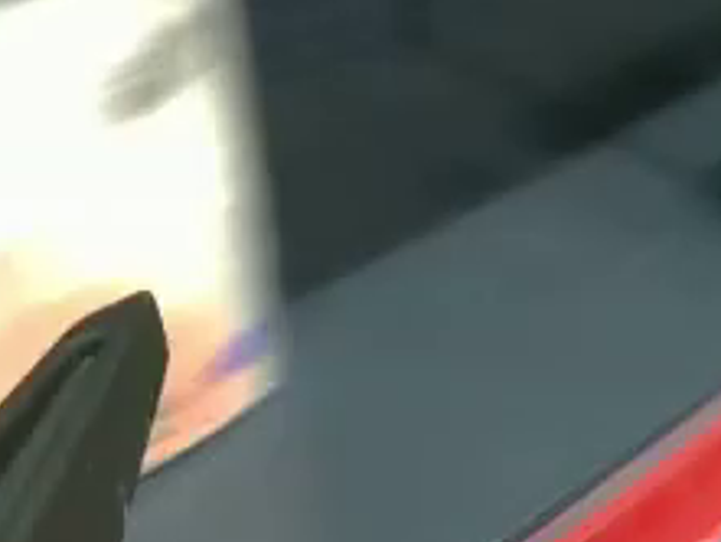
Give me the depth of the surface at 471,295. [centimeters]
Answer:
40.9
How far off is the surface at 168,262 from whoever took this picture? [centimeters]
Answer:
32.1
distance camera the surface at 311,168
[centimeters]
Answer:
49.5
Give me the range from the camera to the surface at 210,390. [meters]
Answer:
0.352
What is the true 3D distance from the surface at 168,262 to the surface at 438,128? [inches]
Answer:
8.6
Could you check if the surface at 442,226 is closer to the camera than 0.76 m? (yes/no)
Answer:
yes
